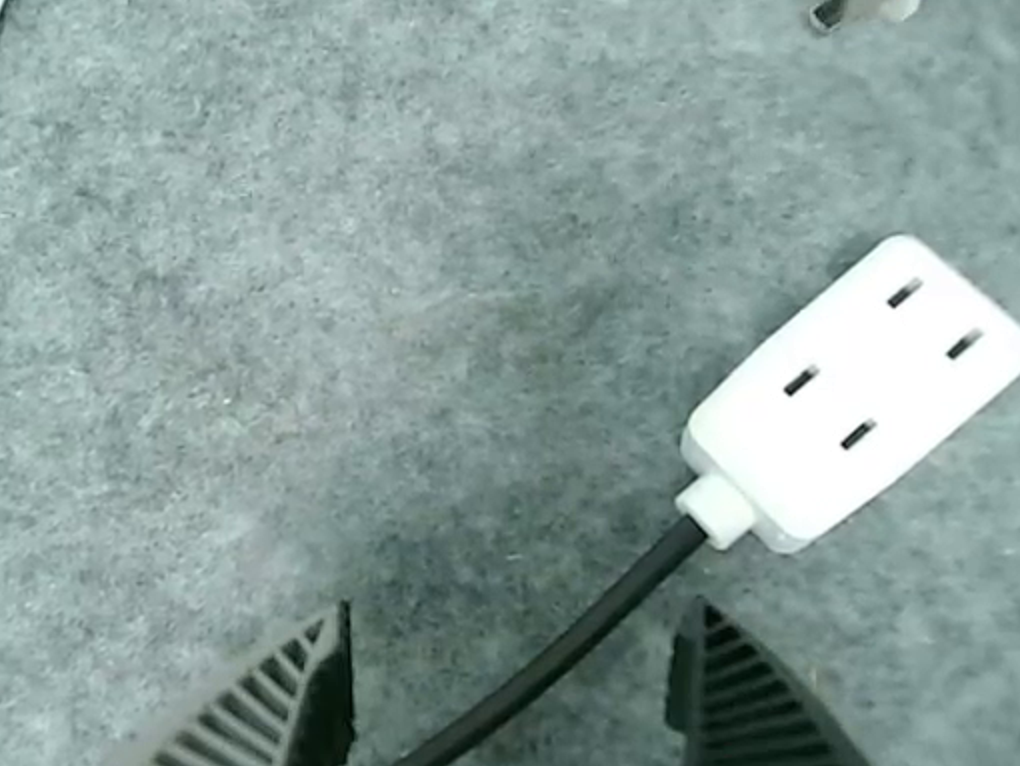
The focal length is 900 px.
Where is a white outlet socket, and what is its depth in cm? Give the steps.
Position in the image: (859, 391)
Edges: (738, 489), (975, 288)
Apparent size = sqrt((975 - 738)^2 + (489 - 288)^2) = 311 px
Real size: about 4.9 cm
Distance = focal length * real size / apparent size = 900 * 4.9 / 311 = 14.2 cm
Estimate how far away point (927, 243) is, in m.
0.171
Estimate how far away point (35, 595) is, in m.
0.179
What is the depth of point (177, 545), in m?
0.177
